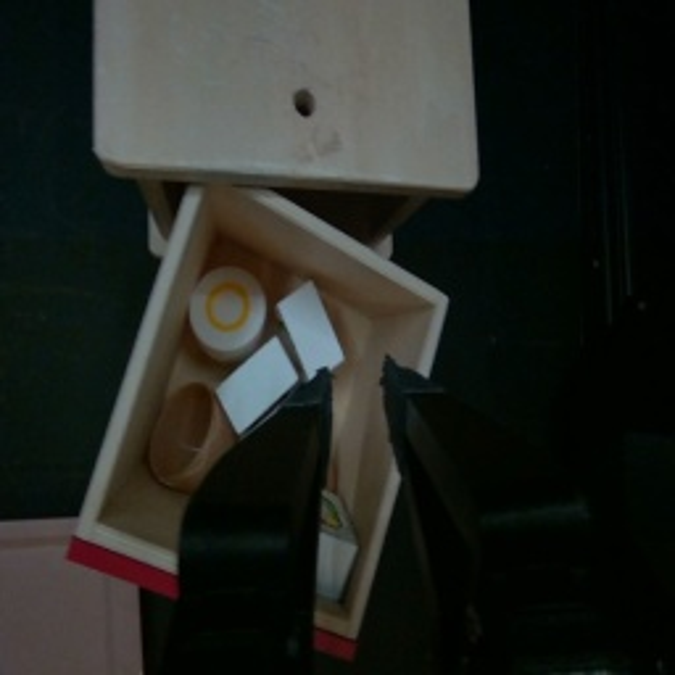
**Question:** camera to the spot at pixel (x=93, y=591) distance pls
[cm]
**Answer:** 21.5 cm, roughly.

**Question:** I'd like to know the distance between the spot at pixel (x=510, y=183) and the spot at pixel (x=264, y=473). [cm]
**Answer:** Roughly 28.7 cm.

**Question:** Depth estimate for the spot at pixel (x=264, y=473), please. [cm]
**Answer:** 8.3 cm or so.

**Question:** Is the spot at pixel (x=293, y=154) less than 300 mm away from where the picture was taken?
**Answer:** Yes

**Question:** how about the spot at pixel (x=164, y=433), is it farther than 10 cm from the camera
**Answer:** Yes

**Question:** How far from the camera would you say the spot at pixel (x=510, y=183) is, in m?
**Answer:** Looks like 0.308 m.

